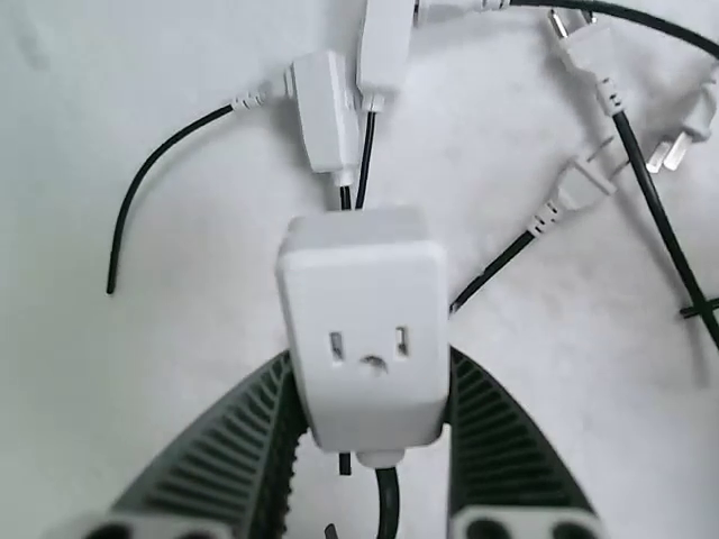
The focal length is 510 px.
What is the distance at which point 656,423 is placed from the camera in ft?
0.799

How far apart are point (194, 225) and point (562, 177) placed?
179 mm

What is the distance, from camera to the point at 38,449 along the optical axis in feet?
0.988

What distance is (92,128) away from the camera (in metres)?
0.262

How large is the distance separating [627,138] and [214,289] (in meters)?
0.207

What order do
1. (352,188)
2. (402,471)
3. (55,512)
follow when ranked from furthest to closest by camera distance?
(55,512) > (402,471) > (352,188)

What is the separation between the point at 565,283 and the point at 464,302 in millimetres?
48

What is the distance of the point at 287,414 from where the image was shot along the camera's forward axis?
0.105m

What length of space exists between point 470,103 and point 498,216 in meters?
0.053

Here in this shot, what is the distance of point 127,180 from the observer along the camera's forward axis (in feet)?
0.866

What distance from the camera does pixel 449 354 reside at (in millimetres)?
121

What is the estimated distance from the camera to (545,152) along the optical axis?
0.232m

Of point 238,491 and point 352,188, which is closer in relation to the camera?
point 238,491

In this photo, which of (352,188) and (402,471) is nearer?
(352,188)

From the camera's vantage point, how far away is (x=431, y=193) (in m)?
0.242

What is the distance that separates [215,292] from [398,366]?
184mm

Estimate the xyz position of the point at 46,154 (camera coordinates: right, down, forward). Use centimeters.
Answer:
(-16.5, -6.0, 26.8)

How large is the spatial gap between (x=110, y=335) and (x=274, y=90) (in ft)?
0.526

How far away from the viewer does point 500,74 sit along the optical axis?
229 millimetres

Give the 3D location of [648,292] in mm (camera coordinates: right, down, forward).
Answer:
(133, 11, 235)

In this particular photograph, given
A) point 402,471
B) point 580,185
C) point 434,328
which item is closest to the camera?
point 434,328

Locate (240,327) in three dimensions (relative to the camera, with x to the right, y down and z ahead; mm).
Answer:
(-63, 31, 269)

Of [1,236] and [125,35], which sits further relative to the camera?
[1,236]
